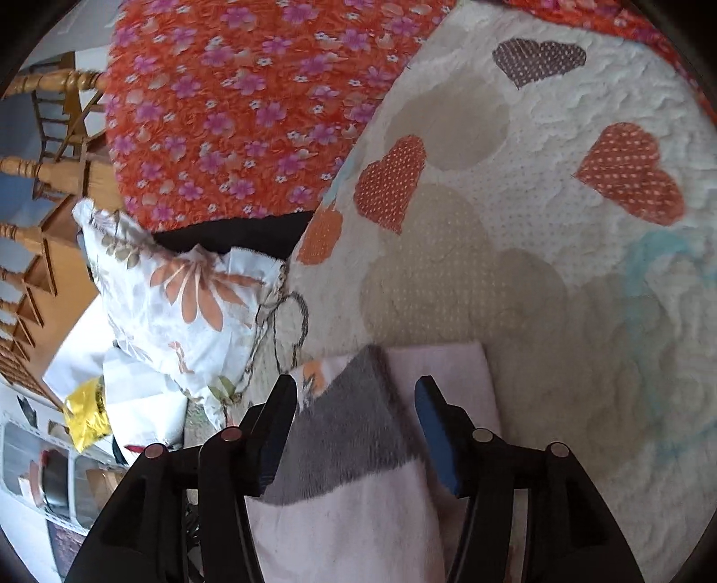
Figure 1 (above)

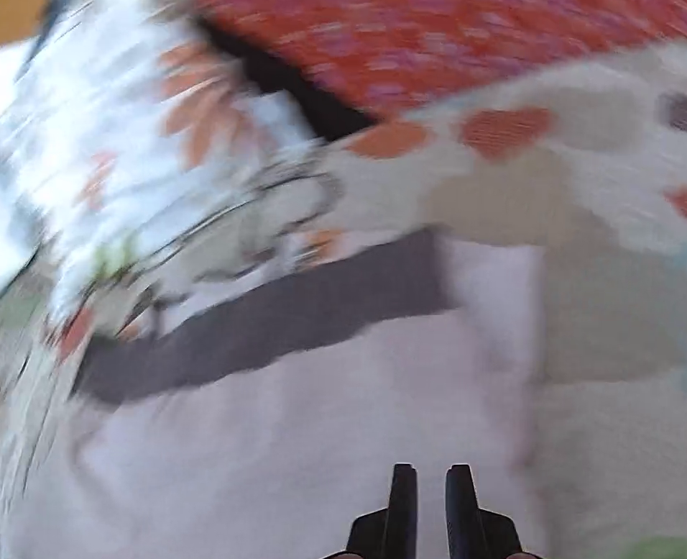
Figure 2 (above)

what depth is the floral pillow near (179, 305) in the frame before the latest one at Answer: 34.9 cm
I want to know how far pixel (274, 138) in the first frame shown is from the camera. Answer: 28.5 cm
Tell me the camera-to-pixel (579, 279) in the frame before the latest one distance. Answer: 9.3 cm
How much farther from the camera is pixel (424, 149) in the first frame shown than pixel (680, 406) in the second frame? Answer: 3.2 cm
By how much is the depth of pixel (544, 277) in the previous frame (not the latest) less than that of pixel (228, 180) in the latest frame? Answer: 36.0 cm
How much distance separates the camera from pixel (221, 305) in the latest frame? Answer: 34.8 cm
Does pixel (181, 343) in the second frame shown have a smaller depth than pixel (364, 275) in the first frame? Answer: No
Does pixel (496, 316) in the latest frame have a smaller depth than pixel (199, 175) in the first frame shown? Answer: Yes
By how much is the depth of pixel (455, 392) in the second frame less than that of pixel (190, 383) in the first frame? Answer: 27.3 cm
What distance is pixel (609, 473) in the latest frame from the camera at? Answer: 14.7 cm
